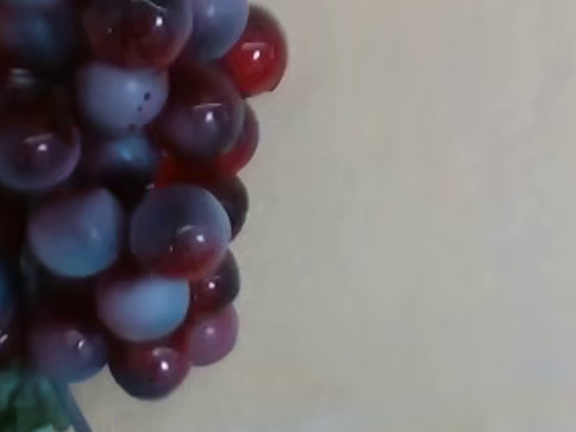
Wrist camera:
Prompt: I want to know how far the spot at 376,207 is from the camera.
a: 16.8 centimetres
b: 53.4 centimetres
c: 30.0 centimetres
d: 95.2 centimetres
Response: c

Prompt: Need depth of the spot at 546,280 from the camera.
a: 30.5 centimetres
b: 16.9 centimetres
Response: a

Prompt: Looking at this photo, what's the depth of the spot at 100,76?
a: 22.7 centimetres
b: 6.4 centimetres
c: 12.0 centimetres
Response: a

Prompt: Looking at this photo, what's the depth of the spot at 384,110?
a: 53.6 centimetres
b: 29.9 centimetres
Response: b

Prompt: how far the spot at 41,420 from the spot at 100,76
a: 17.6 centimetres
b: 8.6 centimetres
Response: b

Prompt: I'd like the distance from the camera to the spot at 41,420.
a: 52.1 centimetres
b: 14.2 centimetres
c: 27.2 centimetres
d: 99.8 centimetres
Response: c

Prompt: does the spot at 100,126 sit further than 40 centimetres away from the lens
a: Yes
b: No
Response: b

